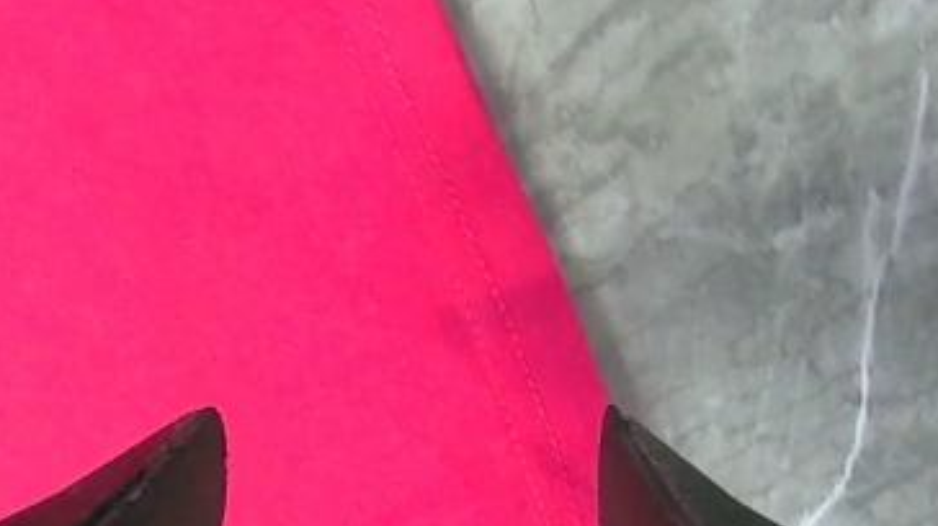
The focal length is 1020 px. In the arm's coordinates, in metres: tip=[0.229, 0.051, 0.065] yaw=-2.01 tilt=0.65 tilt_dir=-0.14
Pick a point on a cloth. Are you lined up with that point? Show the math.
Cloth: at (42, 112)
Where the gripper would land if lowered vertically: (483, 332)
Gap right in the image ≈ -0.094 m
Gap up in the image ≈ 0.043 m
Image right, in the arm's axes = (cos(yaw), sin(yaw)) = (cos(-2.01), sin(-2.01)) = (-0.425, -0.905)
Image up, in the arm's axes = (-sin(yaw), cos(yaw)) = (0.905, -0.425)
Move = gap right × image right + gap up × image up = -0.094 × (-0.425, -0.905) + 0.043 × (0.905, -0.425) = (0.079, 0.067) m
New position = tip + move = (0.229, 0.051) + (0.079, 0.067) = (0.308, 0.118) m
Distance to move = √(0.079² + 0.067²) = 0.104 m
Lined up (within 0.02 m)? 0.104 ≥ 0.02, so no
